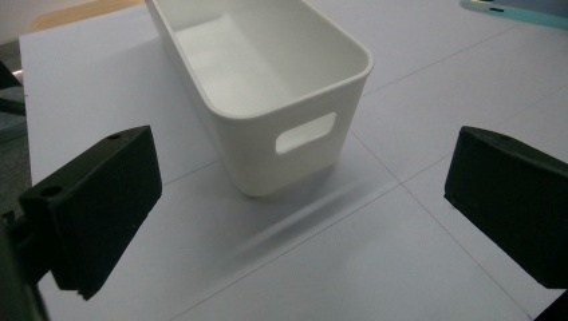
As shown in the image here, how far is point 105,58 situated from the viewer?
1.058 feet

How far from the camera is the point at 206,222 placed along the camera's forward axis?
207mm

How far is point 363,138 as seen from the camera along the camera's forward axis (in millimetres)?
251

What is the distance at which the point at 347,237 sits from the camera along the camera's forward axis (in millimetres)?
200

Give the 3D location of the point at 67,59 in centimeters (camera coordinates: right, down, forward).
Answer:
(-24.2, -11.3, 32.2)

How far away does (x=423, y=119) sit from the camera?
263mm

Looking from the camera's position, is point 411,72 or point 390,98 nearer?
point 390,98

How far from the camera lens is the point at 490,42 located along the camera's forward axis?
0.330 metres

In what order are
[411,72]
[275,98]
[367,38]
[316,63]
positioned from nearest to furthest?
[316,63] → [275,98] → [411,72] → [367,38]

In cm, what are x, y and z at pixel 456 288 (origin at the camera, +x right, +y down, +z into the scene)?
(10.7, 8.0, 18.0)

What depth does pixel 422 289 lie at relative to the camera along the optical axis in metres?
0.179

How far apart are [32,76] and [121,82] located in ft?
0.321

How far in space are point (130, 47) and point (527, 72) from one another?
0.433m

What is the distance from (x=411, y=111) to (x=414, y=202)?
0.097m

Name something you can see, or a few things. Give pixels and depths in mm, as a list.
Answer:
- white bin (268, 74): 298 mm

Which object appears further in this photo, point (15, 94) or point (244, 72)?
point (15, 94)

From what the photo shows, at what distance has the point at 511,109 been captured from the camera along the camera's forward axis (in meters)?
0.270

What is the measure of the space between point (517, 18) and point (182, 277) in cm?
46.8
